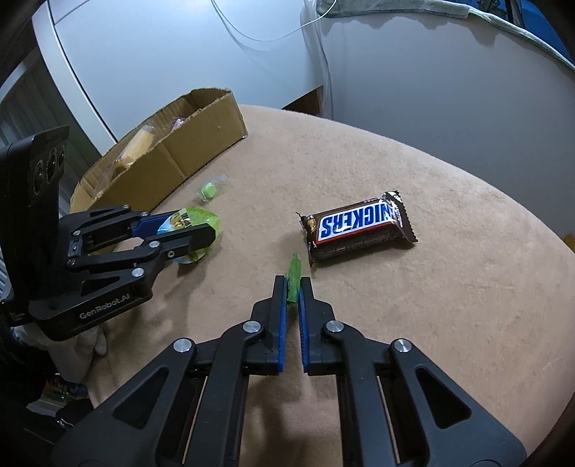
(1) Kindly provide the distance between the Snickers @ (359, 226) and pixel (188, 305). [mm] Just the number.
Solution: 132
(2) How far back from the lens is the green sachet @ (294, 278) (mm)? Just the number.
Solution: 127
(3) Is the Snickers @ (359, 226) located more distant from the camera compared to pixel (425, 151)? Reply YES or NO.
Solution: NO
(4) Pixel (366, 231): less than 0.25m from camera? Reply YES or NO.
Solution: YES
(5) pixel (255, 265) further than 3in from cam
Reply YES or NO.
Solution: YES
